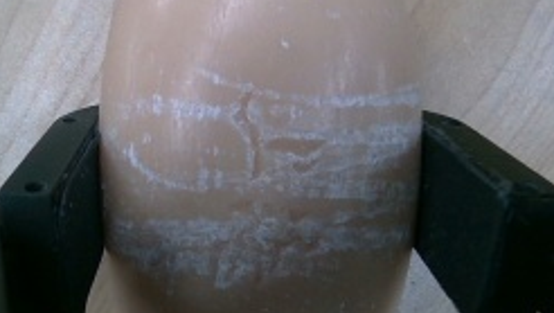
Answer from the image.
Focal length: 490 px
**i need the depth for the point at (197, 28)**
Depth: 2.6 in.

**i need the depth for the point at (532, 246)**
Depth: 2.7 in.

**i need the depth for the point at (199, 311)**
Depth: 2.8 in.

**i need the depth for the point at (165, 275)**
Depth: 2.8 in.

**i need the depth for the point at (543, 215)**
Depth: 2.7 in.

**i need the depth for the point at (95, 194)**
Depth: 3.0 in.

